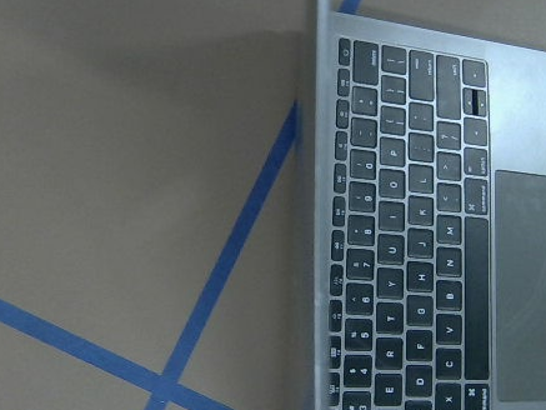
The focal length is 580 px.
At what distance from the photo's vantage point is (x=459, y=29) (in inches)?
14.85

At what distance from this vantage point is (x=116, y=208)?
0.32m

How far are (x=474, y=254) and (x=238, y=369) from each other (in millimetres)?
150

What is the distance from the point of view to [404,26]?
0.35 metres

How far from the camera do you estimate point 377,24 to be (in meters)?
0.34

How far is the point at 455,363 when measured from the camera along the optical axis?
12.93 inches

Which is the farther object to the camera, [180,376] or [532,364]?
[532,364]

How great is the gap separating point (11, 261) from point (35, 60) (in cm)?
11.1

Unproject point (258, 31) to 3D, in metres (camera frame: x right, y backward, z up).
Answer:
(-0.009, -0.349, 0.106)

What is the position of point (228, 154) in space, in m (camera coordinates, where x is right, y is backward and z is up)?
(-0.026, -0.338, 0.030)

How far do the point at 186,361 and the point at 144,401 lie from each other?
0.097 ft

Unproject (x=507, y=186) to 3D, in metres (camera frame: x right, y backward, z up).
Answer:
(0.141, -0.350, 0.011)

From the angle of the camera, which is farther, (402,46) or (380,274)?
(402,46)

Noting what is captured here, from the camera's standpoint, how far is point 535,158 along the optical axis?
359 millimetres

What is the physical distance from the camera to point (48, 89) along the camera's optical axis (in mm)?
318

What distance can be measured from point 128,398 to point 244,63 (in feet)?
0.66

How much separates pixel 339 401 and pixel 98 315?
13.6 centimetres

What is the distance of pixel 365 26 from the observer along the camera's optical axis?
1.118 ft

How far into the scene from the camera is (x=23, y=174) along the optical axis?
1.019 ft

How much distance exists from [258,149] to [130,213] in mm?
82

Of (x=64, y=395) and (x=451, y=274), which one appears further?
(x=451, y=274)
